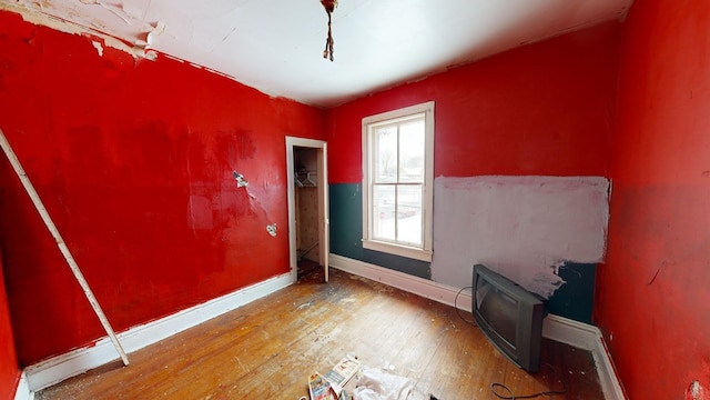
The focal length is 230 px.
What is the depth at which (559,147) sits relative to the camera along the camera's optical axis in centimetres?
187

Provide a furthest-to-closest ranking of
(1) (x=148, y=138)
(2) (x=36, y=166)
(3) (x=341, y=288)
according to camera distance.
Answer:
1. (3) (x=341, y=288)
2. (1) (x=148, y=138)
3. (2) (x=36, y=166)

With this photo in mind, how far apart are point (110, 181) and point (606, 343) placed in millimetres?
3938

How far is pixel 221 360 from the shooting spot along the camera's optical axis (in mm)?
1792

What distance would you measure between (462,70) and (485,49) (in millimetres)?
285

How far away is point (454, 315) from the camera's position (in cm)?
234

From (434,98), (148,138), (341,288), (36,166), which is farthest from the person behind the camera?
(341,288)

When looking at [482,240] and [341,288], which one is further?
[341,288]

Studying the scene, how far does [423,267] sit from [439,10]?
2.42 m

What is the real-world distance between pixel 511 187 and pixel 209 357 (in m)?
2.99

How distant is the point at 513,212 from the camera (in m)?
2.11

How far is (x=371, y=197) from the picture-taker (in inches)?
126

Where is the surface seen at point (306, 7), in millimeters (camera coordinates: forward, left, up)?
(1498, 320, 1275)

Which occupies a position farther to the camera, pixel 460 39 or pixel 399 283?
pixel 399 283

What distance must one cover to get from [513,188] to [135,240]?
3363mm

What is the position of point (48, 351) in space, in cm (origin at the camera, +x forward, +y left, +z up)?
(160, 216, -107)

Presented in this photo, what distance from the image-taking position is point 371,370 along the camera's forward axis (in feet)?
5.36

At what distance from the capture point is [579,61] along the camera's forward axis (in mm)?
1767

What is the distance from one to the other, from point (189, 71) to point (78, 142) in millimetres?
1063

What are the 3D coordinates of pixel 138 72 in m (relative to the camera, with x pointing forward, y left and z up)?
(1.91, 1.83, 1.07)

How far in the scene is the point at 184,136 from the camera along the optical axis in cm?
217

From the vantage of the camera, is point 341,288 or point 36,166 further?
point 341,288

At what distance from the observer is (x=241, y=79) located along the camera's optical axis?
8.29 feet
